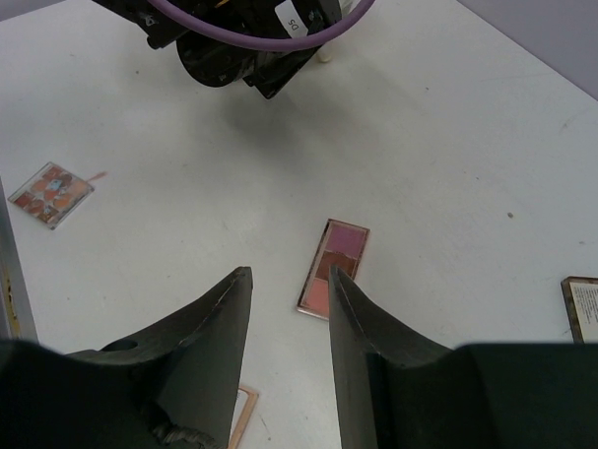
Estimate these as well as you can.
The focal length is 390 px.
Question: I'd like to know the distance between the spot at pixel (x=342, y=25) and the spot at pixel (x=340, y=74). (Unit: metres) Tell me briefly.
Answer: About 0.298 meters apart.

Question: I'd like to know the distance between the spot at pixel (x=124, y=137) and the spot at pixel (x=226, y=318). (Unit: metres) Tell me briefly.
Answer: About 0.466 meters apart.

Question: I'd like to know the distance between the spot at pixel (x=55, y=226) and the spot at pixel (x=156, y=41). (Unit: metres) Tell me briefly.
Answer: About 0.272 meters apart.

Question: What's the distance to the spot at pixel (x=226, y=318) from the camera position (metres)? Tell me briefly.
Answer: The depth is 0.104 meters.

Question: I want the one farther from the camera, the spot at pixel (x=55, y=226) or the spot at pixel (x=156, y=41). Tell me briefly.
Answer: The farther one is the spot at pixel (x=55, y=226).

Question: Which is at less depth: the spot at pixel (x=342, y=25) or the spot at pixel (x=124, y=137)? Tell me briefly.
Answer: The spot at pixel (x=342, y=25) is closer.

